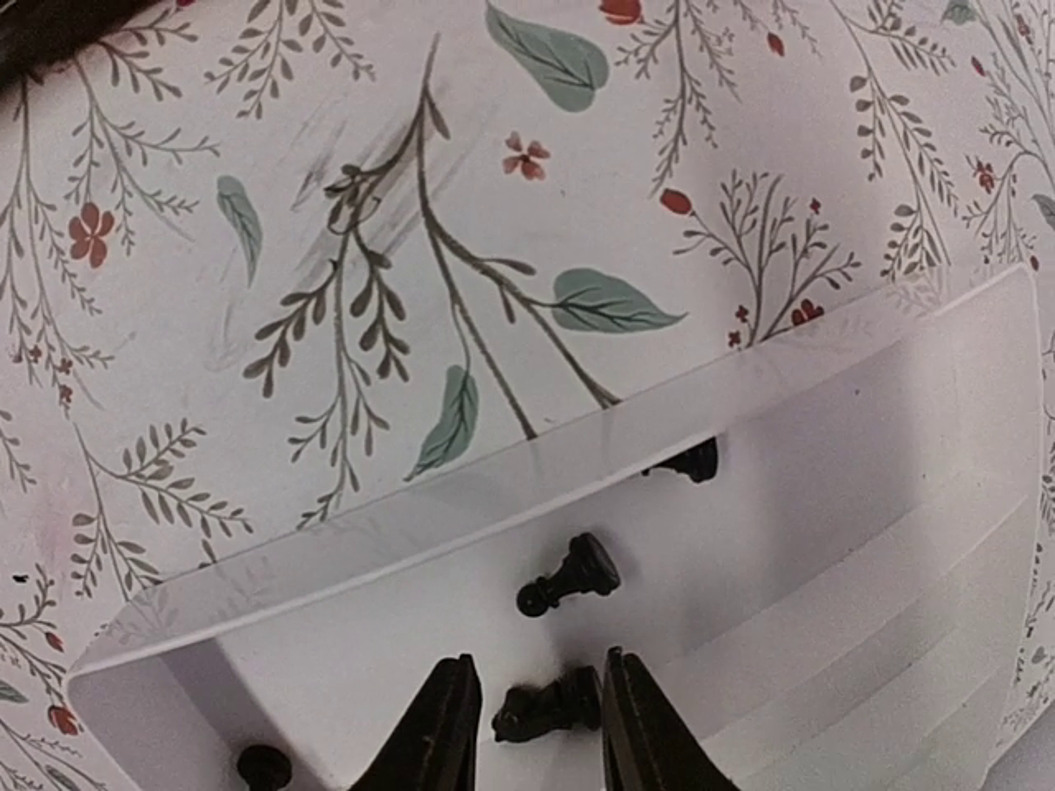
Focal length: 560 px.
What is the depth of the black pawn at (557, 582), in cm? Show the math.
Actual span ≈ 2.5 cm
Edge pixels: (515, 603), (608, 557)
Span in pixels = √((608 − 515)² + (603 − 557)²) = 104 px
Distance = focal length × actual span ÷ span in pixels = 560 × 2.5 ÷ 104 = 13.5 cm
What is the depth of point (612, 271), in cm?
12.6
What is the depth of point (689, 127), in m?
0.125
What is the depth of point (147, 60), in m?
0.094
